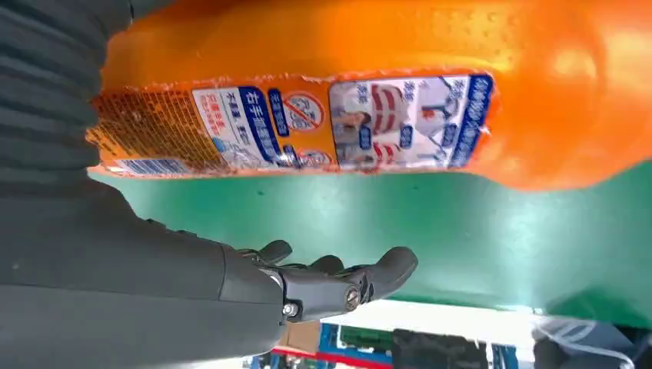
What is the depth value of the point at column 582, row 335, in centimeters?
56.5 centimeters

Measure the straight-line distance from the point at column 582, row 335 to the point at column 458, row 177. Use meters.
0.539 meters

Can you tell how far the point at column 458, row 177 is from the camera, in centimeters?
24.3 centimeters

